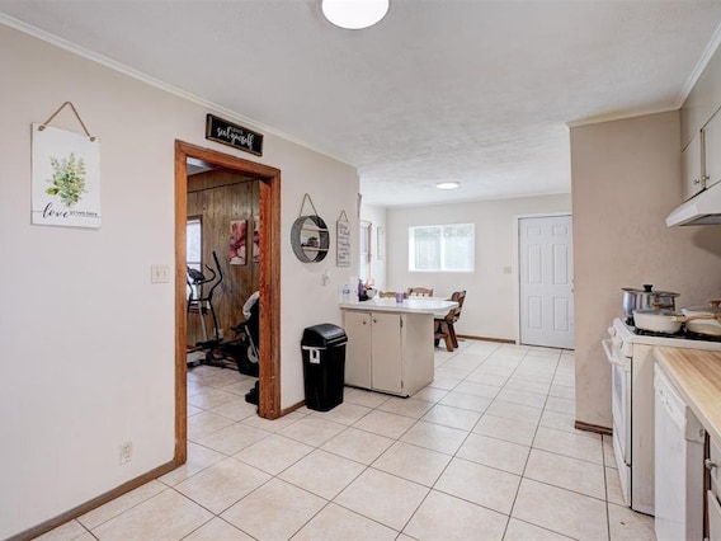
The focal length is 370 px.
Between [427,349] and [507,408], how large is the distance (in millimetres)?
950

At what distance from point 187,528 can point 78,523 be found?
1.84 feet

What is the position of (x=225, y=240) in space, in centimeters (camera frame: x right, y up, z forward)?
(-179, 39, 486)

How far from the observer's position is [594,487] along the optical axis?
7.30 ft

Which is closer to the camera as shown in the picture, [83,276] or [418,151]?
[83,276]

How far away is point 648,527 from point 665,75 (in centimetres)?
247

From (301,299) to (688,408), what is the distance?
2693 mm

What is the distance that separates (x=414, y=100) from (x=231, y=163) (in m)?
1.38

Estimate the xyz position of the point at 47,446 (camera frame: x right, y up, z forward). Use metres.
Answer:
(-1.53, -0.86, 1.76)

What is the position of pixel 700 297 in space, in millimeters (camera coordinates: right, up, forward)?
(2301, -186, 2630)

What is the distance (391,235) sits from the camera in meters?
7.24

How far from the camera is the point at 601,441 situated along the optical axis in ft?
9.20

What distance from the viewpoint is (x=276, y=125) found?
2.99m

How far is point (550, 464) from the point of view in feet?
8.15

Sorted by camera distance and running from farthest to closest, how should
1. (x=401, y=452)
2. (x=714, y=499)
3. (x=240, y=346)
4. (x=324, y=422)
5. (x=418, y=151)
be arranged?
(x=240, y=346) → (x=418, y=151) → (x=324, y=422) → (x=401, y=452) → (x=714, y=499)

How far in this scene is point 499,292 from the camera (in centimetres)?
623

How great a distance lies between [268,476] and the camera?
2.29 metres

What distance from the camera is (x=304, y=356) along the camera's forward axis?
11.2 feet

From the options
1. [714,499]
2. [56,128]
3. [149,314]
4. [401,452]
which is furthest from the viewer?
[401,452]

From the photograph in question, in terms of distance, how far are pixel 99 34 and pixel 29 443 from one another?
1.98 m

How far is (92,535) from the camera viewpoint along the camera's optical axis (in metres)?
1.75

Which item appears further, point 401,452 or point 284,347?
point 284,347

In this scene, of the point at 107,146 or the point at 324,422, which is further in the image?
the point at 324,422
